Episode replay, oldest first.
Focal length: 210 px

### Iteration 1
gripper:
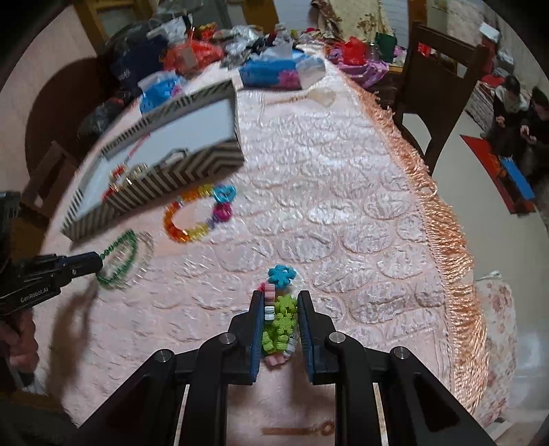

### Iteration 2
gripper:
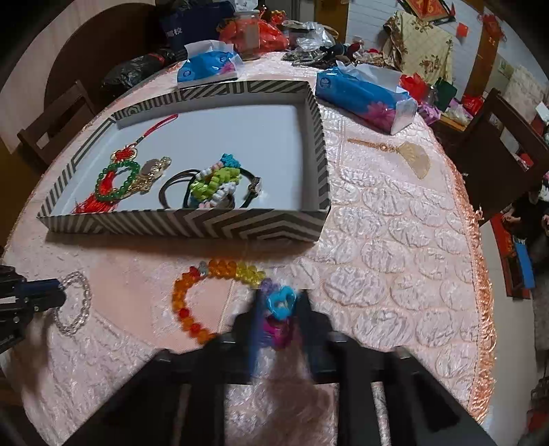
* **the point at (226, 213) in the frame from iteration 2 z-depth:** 11.5 cm
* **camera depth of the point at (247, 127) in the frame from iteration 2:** 21.4 cm
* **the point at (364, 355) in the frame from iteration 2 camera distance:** 6.5 cm
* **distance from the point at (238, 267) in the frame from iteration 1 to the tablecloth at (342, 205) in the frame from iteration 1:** 9.5 cm
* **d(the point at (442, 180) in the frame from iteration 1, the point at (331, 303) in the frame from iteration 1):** 131.9 cm
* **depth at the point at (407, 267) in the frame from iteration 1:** 12.9 cm
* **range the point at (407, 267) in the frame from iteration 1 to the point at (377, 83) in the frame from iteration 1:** 179.2 cm
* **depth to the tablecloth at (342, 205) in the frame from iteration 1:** 16.3 cm
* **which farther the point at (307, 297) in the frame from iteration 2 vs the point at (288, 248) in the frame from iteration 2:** the point at (288, 248) in the frame from iteration 2
